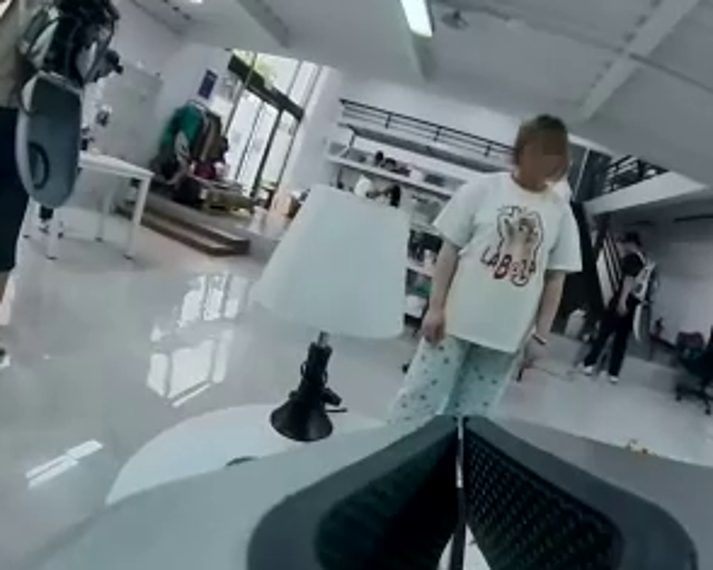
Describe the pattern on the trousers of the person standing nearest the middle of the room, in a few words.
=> Small dark spots on a pale background
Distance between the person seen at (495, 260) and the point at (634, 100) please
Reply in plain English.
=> Straight line: 3.03 m.
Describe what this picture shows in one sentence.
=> A tilted view of a bright indoor space with a glossy floor, where a person in a white graphic T-shirt stands behind a table lamp, with other people, shelves and a rack of clothes around the room.
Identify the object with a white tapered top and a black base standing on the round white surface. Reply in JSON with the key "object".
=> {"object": "table lamp"}
